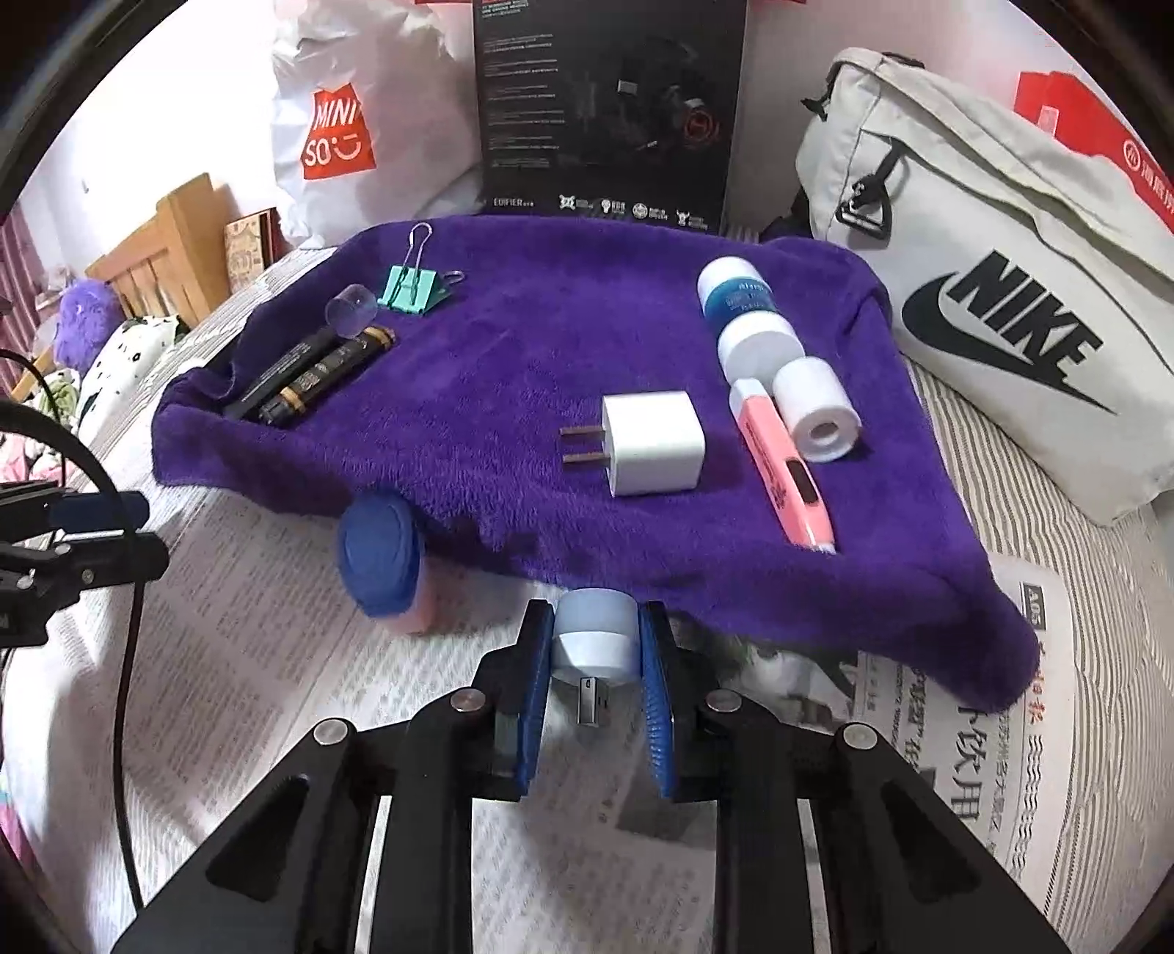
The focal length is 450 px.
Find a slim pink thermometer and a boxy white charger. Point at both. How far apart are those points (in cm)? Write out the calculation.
Slim pink thermometer: at (786, 478), depth: about 13.7 cm
Boxy white charger: at (654, 445), depth: about 13.3 cm
Offset across the image: about 4.5 cm
Depth offset = 13.7 - 13.3 = 0.4 cm
Distance = sqrt(offset across the image^2 + depth offset^2) = sqrt(4.5^2 + 0.4^2) = 4.5 cm
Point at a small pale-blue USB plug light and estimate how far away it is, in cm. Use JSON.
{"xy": [593, 637], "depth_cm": 10.3}
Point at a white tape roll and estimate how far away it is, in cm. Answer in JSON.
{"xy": [819, 412], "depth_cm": 14.3}
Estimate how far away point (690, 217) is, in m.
0.299
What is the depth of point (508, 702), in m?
0.078
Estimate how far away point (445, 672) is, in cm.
11.9
